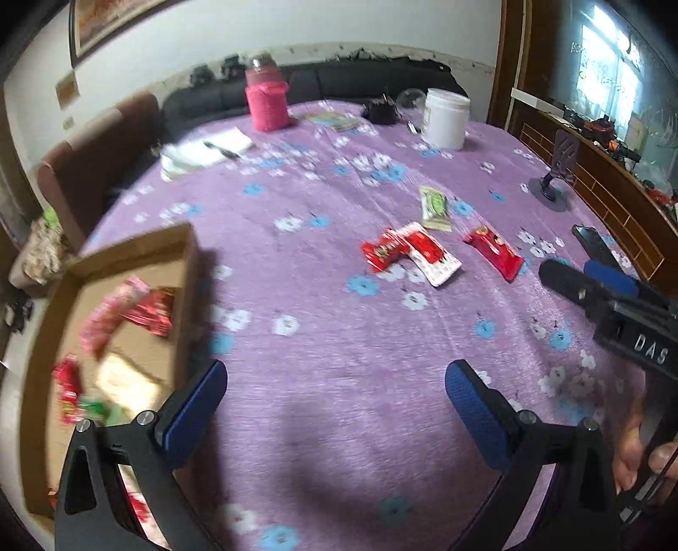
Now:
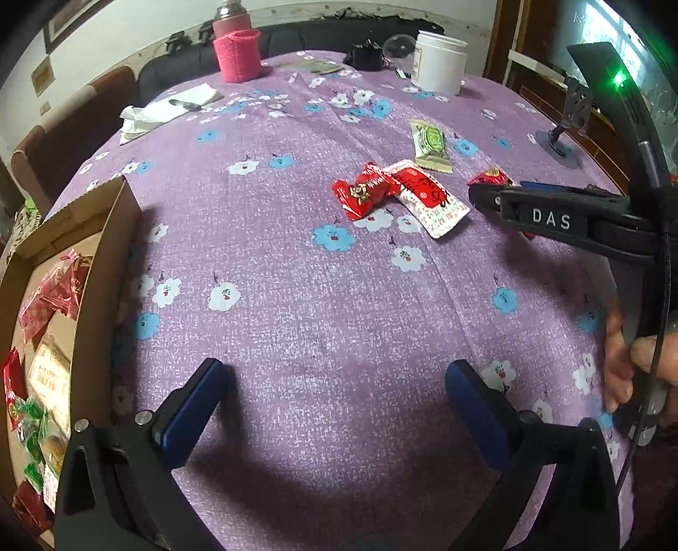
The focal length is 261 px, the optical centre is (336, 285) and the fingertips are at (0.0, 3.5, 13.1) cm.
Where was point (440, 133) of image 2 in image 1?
[443, 198]
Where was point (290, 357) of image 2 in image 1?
[336, 366]
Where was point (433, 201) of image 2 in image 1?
[434, 259]
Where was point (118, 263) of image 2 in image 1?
[189, 294]
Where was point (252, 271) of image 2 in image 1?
[305, 308]
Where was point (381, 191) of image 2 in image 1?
[396, 250]
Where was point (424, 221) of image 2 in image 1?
[427, 274]
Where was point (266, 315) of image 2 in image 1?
[318, 338]
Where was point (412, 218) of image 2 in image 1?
[419, 271]
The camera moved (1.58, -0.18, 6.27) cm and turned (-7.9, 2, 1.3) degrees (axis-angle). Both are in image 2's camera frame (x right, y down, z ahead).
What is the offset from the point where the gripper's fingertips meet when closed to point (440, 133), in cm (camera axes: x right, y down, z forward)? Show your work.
In image 1: (443, 198)
Lens distortion: too large to triangulate
Estimated depth ≈ 18.8 cm
Right of the camera ≈ 9.2 cm
Down from the camera ≈ -13.3 cm
Offset = (right, down, depth) − fingertips = (9.2, -13.3, 18.8) − (0.0, 3.5, 13.1) = (9.2, -16.8, 5.7) cm
Would closing now pinch that exact spot? no
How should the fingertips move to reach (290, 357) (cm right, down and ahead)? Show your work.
In image 1: (336, 366)
Lens distortion: small
With the camera's turn undone = (336, 366) rotated by (7.9, -2, -1.3) degrees = (328, 328)
Parallax in x = 328 − 290 = 38 px
Pixels from centre = 328 − 336 = -8 px
Depth = (focal length × move right − pixels from centre × move ahead) ÷ parallax = (261 × 1.58 − (-8) × 6.27) ÷ 38 = (412.38 − (-50.16)) ÷ 38 = 462.54 ÷ 38 = 12.2 cm
Right of the camera ≈ -2.3 cm
Down from the camera ≈ 3.5 cm
Offset = (right, down, depth) − fingertips = (-2.3, 3.5, 12.2) − (0.0, 3.5, 13.1) = (-2.3, 0.0, -0.9) cm
Would closing now pinch that exact spot? maybe
